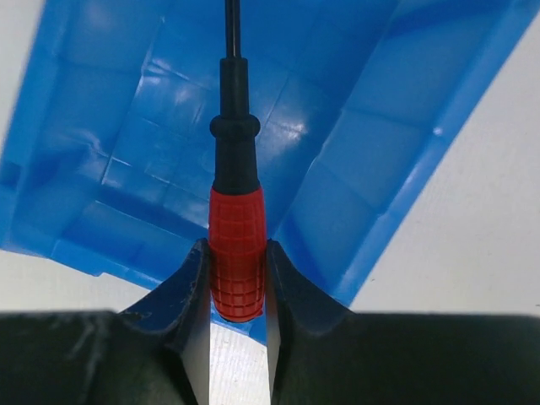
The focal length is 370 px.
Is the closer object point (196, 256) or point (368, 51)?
point (196, 256)

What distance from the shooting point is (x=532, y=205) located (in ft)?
0.919

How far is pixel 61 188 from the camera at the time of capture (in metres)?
0.175

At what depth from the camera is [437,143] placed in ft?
0.476

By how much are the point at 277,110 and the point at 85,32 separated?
128mm

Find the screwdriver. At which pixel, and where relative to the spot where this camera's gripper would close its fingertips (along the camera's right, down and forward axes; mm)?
(236, 253), offset (0, -1, -20)

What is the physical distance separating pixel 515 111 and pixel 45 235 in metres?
0.301

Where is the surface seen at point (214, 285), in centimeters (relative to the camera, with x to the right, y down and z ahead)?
(-2.1, 3.1, 13.6)

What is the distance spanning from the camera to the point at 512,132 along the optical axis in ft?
0.858

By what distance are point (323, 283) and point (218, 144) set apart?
0.287 feet

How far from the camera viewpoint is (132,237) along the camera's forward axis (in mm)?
225

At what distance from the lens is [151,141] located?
0.760 feet

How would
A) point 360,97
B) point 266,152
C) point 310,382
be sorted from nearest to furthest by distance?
1. point 310,382
2. point 360,97
3. point 266,152

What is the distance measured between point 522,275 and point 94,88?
32.9 cm

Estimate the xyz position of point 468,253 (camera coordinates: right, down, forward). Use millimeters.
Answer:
(151, 39, 287)

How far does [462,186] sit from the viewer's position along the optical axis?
0.270 meters

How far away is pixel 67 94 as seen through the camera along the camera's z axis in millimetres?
140

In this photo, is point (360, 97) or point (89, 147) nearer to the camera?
point (89, 147)
